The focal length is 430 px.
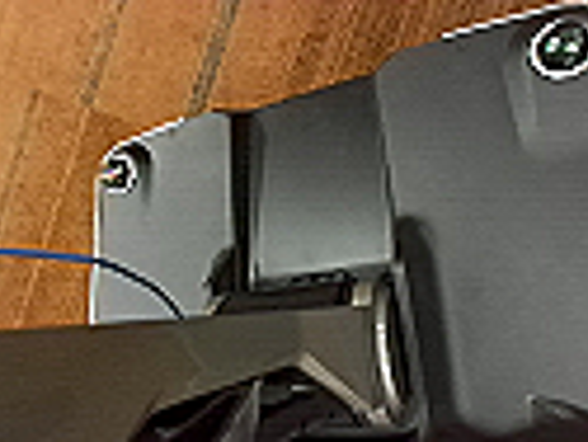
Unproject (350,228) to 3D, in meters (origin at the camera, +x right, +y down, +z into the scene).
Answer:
(0.062, 0.008, 0.463)

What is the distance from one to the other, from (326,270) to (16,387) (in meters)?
0.354

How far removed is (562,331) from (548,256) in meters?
0.064

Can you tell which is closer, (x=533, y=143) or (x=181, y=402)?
(x=181, y=402)

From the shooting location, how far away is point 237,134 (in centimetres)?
52.8

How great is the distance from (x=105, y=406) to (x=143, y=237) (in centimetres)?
42.5

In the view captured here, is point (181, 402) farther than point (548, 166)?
No

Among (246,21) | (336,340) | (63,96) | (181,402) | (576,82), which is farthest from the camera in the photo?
(63,96)

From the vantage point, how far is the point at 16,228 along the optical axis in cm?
112.6

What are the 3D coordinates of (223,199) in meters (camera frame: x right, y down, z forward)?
(-0.082, -0.025, 0.508)

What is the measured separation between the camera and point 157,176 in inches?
22.10

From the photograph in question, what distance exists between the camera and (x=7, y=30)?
46.51 inches

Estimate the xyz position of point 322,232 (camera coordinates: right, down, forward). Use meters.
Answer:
(0.033, 0.013, 0.479)

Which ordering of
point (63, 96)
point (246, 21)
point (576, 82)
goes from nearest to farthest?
point (576, 82)
point (246, 21)
point (63, 96)

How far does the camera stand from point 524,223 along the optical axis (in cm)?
36.3

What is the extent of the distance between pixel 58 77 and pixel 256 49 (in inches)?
22.25

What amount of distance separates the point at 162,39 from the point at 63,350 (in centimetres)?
93.2

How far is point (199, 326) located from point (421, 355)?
0.241 meters

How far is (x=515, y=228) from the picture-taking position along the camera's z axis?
0.365m

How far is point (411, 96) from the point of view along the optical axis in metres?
0.423

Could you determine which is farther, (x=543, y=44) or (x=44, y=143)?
(x=44, y=143)

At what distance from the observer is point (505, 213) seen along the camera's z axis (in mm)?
370

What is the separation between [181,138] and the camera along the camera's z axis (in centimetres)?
55.7
